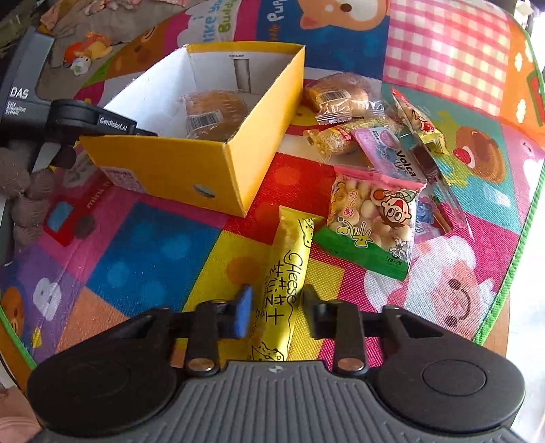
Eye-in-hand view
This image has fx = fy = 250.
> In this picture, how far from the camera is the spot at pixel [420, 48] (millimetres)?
245 millimetres.
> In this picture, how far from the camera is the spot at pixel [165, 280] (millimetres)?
178 millimetres.
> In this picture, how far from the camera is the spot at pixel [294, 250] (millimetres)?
148 millimetres.
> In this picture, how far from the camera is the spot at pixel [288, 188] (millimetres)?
212 millimetres.
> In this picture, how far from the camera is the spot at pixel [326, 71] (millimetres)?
316 millimetres.
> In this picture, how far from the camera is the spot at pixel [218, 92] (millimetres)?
241 millimetres.
